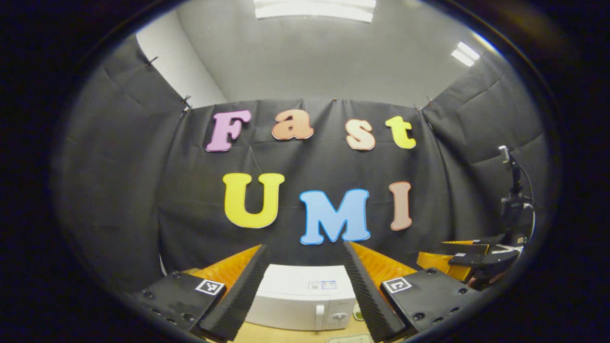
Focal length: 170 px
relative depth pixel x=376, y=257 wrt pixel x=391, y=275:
0.03 m.
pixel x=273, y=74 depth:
2.22 m.
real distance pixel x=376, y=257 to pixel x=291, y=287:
0.48 m.
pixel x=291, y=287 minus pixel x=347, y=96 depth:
-2.18 m.
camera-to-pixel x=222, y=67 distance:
1.97 m.
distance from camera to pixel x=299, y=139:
0.98 m.
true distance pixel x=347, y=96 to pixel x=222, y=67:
2.31 m.
